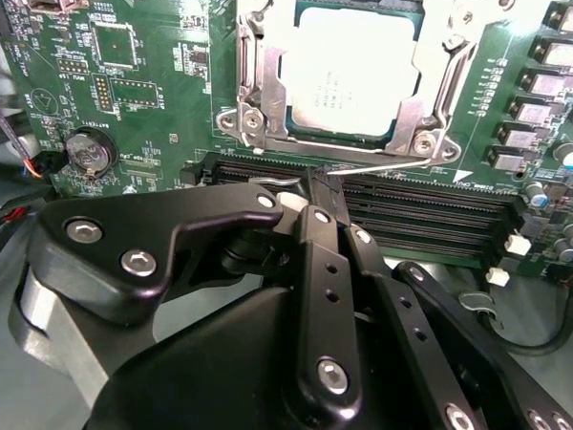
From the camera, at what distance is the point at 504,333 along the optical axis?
169 mm

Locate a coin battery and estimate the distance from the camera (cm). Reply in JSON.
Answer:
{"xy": [88, 152], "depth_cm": 17.5}

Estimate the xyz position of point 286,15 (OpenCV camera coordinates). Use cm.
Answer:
(0.0, -6.7, 12.7)

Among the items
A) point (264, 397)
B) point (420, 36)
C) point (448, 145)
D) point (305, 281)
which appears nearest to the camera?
point (264, 397)

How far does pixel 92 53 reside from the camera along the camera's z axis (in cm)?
15.2

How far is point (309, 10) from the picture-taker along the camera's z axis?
0.125m

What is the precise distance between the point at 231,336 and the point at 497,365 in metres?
0.063

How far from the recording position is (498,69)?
5.24 inches

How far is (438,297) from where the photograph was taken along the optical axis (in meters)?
0.109

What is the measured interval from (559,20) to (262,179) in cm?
11.9

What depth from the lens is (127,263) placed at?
7.1cm

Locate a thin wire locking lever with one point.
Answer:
[386,167]

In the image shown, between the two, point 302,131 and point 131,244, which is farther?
point 302,131

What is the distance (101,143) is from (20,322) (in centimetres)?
11.5

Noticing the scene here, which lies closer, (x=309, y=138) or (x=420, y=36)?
(x=420, y=36)

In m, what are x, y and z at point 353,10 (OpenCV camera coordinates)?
(0.022, -0.067, 0.123)

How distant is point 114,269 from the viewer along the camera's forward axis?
0.225ft

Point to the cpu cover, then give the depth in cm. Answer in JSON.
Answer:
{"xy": [254, 93], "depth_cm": 14.6}

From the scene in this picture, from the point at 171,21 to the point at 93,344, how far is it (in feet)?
0.397

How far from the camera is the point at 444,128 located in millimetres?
145
